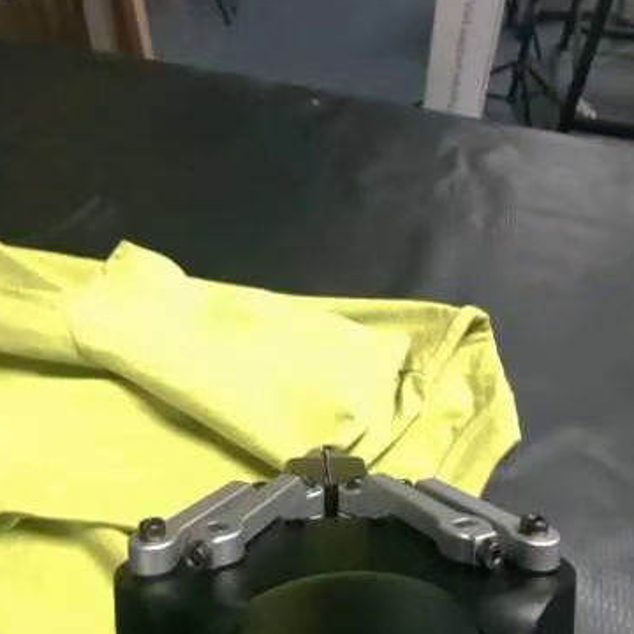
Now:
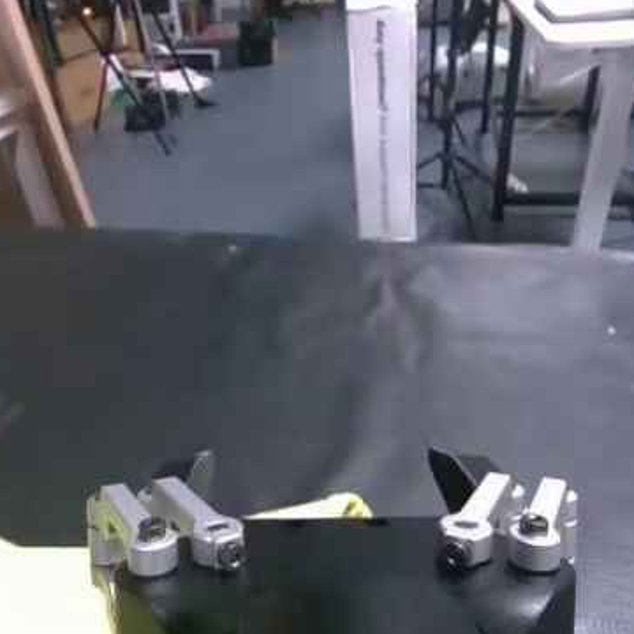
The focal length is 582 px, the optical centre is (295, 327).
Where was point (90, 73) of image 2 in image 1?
out of view
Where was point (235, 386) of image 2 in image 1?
[312, 220]
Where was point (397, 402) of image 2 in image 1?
[461, 254]
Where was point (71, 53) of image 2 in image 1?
out of view
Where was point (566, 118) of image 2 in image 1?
out of view
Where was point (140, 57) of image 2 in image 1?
out of view
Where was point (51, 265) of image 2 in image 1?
[138, 93]
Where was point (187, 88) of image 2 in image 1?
out of view
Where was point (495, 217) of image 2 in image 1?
hidden
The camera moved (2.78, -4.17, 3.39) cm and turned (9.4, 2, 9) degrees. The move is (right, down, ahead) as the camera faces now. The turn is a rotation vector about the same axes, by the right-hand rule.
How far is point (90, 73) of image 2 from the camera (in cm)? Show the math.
Match in image 1: out of view, so can't triangulate
Depth ≈ 361.7 cm
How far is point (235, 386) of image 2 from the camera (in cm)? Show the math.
Match in image 1: (312, 220)
Lens distortion: small
Corrected for the turn = (312, 220) rotated by (-9.4, -2, -9) degrees = (282, 317)
Shift in y = 317 − 386 = -69 px
Pixels from centre = 317 − 327 = -10 px
Depth = (focal length × move down − pixels from centre × move ahead) ÷ shift = (582 × (-4.17) − (-10) × 3.39) ÷ (-69) = (-2426.94 − (-33.9)) ÷ (-69) = -2393.04 ÷ (-69) = 34.7 cm
